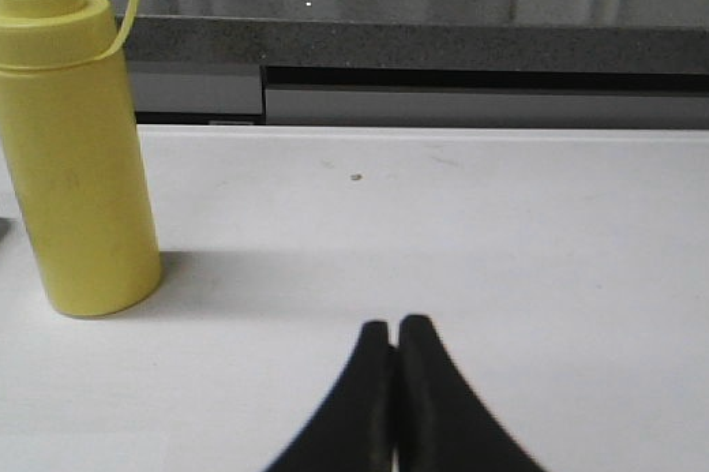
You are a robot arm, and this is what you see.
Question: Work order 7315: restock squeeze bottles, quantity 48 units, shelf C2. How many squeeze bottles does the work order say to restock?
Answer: The work order says to restock 48 units.

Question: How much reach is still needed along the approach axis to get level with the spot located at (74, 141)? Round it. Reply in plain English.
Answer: The spot located at (74, 141) lies ahead of the gripper tips, along the gripper axis, by 21 centimetres.

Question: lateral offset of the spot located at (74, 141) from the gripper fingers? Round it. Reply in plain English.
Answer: Laterally, the spot located at (74, 141) lies away from the gripper tips by 16 centimetres to the left.

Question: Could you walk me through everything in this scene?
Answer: A yellow bottle-shaped container stands on a white surface at the left, with its top cut off by the edge of the photo. Two dark gripper jaws reach in from the bottom, and a small brown speck sits on the otherwise mostly bare surface. Across the back there is a dark speckled ledge with grey panels below it.

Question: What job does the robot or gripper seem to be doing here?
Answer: No clear task can be made out, as the gripper's jaws are simply pointed at a mostly bare white surface.

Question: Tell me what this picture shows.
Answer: It shows a yellow plastic-looking bottle on a pale surface, with a pair of dark gripper tips in the foreground and a dark speckled slab behind.

